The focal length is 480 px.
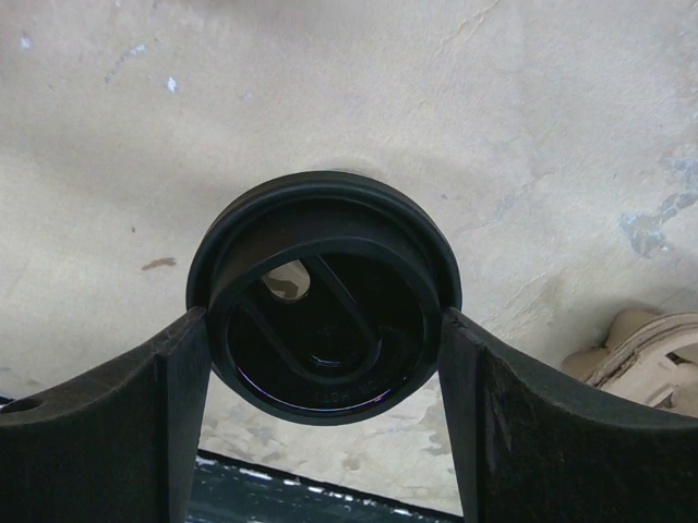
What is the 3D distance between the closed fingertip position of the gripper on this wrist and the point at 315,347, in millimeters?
10

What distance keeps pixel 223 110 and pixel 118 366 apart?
0.176 metres

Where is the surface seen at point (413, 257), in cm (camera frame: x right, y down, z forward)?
(1.8, -0.1, 13.3)

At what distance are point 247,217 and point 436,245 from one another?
0.183 ft

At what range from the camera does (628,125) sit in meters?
0.251

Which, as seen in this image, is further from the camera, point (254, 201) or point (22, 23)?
point (22, 23)

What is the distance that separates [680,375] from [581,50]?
203 mm

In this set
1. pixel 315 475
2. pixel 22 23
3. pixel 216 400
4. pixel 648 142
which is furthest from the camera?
pixel 315 475

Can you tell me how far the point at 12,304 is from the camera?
27.7cm

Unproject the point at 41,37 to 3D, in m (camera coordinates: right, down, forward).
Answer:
(-0.148, -0.108, 0.222)

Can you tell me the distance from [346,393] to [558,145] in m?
0.184

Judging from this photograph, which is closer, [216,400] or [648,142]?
[648,142]

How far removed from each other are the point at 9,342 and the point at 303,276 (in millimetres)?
254

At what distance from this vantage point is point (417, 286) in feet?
0.433

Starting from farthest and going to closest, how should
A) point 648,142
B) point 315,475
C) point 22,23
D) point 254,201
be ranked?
point 315,475 > point 648,142 > point 22,23 > point 254,201

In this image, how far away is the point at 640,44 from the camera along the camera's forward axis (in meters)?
0.236

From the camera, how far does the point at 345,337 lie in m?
0.144

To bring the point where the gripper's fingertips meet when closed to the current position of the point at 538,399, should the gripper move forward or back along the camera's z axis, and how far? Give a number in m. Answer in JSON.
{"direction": "back", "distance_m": 0.070}

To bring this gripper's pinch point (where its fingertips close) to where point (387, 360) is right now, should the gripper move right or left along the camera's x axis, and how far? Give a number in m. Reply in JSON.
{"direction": "right", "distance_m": 0.019}

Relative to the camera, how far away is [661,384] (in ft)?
0.970

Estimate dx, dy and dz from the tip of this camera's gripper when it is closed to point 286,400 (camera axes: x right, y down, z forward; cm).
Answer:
(-1.3, 2.7, 0.2)

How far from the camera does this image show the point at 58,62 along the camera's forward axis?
0.227 m

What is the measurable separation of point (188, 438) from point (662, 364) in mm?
285

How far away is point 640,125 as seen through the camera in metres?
0.252

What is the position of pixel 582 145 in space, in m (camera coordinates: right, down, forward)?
(0.123, -0.061, 0.255)

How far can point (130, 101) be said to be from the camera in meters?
0.235

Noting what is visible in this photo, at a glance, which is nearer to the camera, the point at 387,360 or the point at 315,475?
the point at 387,360
